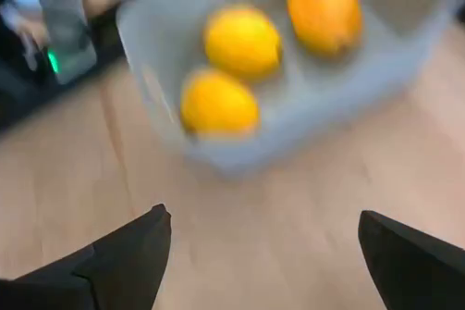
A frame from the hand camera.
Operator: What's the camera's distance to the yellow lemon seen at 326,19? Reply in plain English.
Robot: 21cm or so.
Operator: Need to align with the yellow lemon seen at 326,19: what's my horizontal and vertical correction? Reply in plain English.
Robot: Needs 5cm to the right and 8cm up to point at the yellow lemon seen at 326,19.
